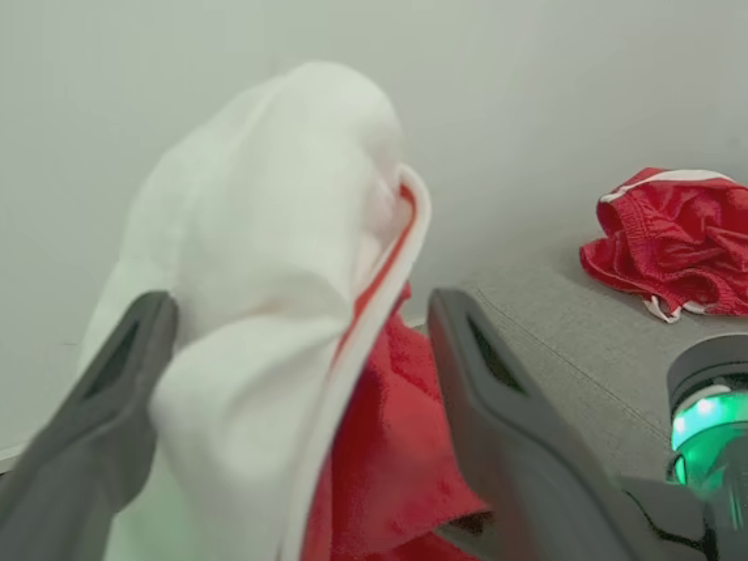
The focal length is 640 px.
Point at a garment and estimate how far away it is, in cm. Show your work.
Position in the image: (696, 245)
Edges: (678, 170), (692, 312)
Span in the image = √((692 - 678)² + (312 - 170)²) = 143 px
True span ≈ 12.5 cm
Depth = focal length · true span / span in the image = 640 · 12.5 / 143 = 55.9 cm
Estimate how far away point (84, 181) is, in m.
0.648
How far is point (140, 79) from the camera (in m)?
0.625
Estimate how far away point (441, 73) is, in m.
0.796
